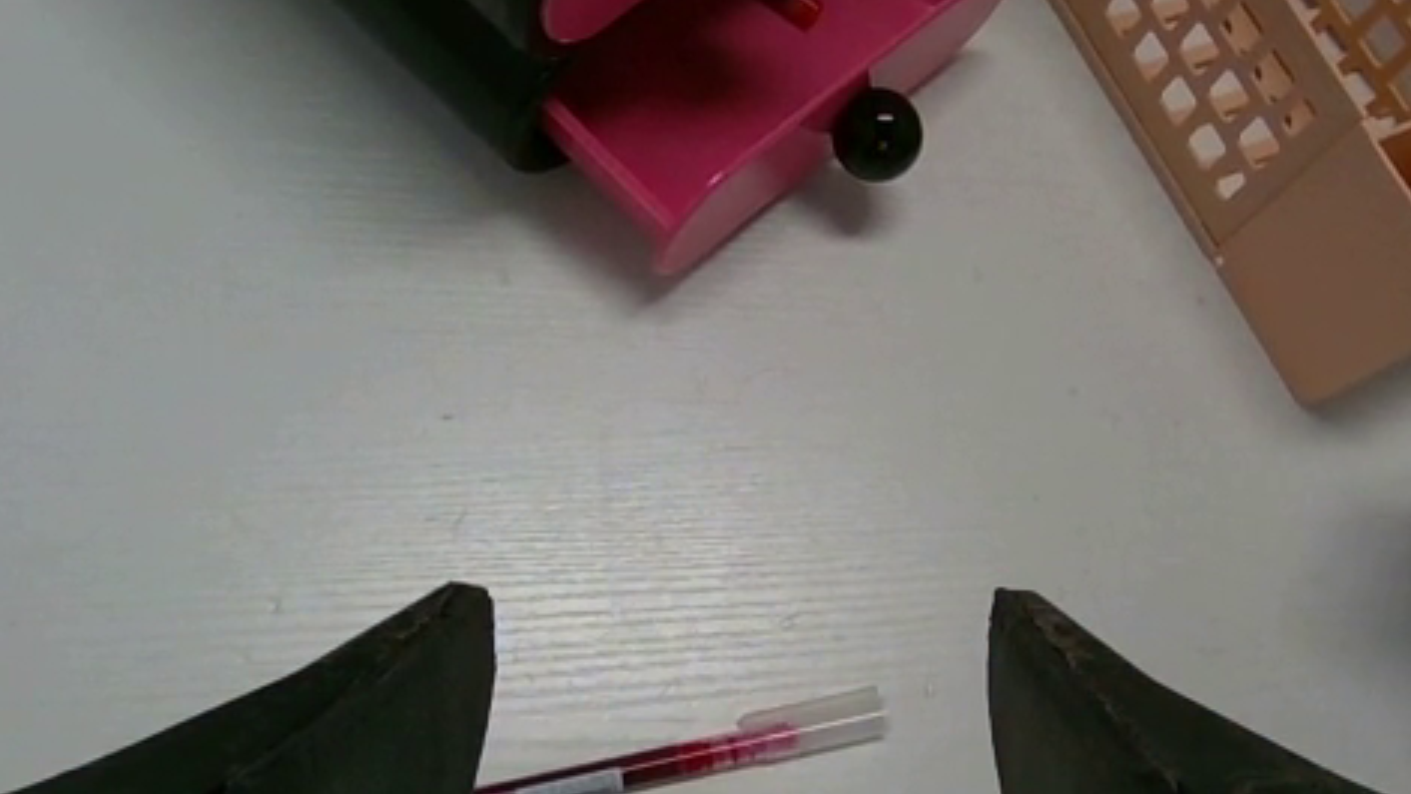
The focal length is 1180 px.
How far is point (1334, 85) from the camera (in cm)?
37.5
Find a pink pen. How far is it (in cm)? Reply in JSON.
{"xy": [837, 723], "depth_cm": 36.0}
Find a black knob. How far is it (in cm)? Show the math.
Location: (876, 133)
Endpoints: (877, 88), (877, 181)
Size in the image = 181 - 88 = 93 px
Real size ≈ 3.0 cm
Distance from the camera = focal length · real size / size in the image = 1180 · 3.0 / 93 = 38.1 cm
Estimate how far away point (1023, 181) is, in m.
0.44
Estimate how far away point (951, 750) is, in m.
0.37
